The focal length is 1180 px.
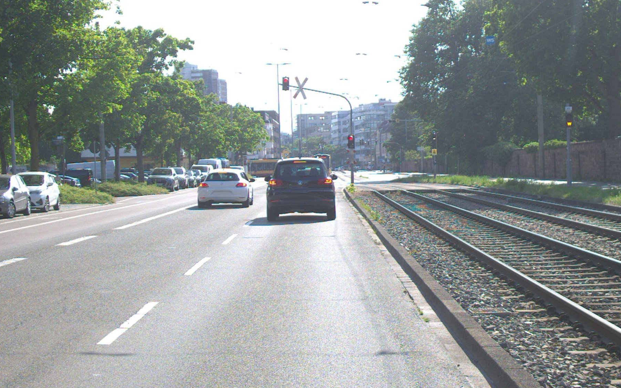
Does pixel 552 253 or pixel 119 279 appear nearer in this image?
pixel 119 279

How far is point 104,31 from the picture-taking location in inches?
2122

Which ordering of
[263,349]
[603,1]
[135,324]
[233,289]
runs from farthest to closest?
1. [603,1]
2. [233,289]
3. [135,324]
4. [263,349]

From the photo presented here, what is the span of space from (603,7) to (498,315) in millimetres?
46404

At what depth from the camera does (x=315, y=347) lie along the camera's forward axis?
9.43m

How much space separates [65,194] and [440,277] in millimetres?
35422

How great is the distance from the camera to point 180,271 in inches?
623

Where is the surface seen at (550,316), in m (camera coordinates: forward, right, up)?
(11.27, 2.29, -1.16)

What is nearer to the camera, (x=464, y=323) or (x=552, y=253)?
(x=464, y=323)

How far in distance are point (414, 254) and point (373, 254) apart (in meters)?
1.23

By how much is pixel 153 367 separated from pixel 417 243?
1149 cm

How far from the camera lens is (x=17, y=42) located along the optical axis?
1769 inches

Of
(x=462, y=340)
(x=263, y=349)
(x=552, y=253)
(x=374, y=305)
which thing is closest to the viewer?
(x=263, y=349)

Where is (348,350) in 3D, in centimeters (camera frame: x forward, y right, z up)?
(931, 30, -123)

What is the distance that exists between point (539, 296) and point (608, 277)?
237 cm

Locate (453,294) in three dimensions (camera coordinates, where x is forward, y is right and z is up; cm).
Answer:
(1201, 146, -101)

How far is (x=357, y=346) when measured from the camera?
955 cm

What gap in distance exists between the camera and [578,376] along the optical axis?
792 cm

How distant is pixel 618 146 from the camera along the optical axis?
57.2 meters

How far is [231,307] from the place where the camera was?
12.0 metres

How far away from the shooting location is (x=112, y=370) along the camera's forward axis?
8.56 m

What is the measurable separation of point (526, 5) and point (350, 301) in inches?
1733
